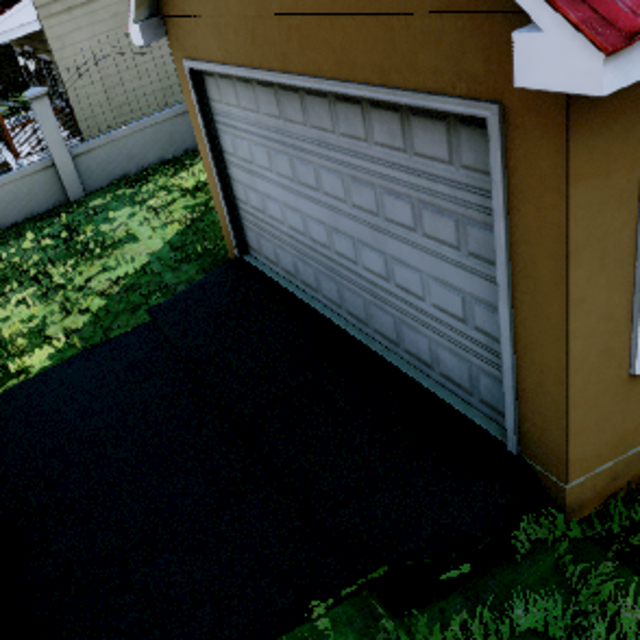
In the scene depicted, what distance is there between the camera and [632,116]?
13.3 feet

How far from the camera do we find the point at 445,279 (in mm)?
5570

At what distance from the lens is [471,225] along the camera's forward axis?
5024mm

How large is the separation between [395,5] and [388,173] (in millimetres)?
1324

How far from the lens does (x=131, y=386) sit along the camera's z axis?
7.96 metres

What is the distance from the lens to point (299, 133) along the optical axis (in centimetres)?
669

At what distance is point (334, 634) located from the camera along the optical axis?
4787 millimetres

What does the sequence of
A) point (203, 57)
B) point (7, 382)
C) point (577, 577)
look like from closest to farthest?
point (577, 577), point (203, 57), point (7, 382)

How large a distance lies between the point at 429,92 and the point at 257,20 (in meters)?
2.32

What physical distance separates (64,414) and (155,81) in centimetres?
1284

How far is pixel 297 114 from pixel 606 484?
13.0ft

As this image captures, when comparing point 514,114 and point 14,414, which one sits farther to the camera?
point 14,414

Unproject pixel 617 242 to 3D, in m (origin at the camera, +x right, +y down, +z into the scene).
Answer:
(1.60, -0.41, 4.37)

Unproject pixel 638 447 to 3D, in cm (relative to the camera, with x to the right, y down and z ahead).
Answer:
(214, 91, 532)

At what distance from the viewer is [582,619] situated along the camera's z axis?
14.9 feet

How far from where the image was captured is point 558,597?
4.53 meters

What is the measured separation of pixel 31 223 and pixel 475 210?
11.8m

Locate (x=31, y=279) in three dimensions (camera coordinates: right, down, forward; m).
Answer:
(-5.06, -0.72, 11.54)

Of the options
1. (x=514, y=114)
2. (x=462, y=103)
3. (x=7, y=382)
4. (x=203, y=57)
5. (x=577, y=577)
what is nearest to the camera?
(x=514, y=114)

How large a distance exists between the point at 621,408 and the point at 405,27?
281 cm

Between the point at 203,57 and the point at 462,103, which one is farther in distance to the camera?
the point at 203,57

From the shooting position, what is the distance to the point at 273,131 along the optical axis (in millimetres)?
7178

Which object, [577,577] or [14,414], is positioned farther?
[14,414]
